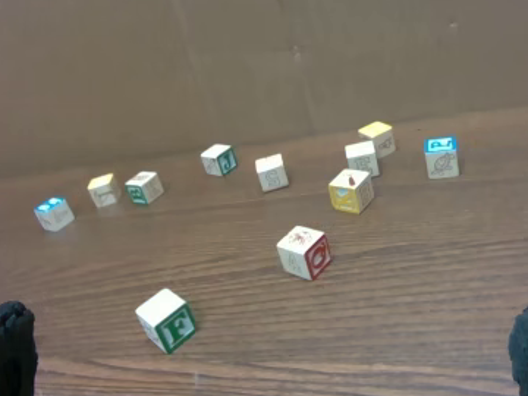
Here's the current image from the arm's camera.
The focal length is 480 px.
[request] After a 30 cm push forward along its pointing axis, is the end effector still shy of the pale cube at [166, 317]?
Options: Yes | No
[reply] No
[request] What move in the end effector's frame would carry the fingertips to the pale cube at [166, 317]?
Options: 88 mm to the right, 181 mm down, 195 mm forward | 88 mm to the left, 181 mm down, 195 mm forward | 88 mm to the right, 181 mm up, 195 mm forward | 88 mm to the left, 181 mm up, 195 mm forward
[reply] 88 mm to the left, 181 mm down, 195 mm forward
